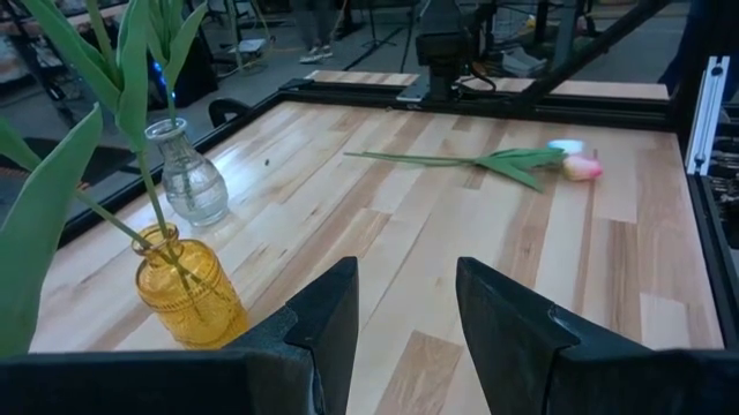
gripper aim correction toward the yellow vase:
15.5 centimetres to the left, then 11.4 centimetres down
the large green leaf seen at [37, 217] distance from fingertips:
11.4 centimetres
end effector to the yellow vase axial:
15.9 centimetres
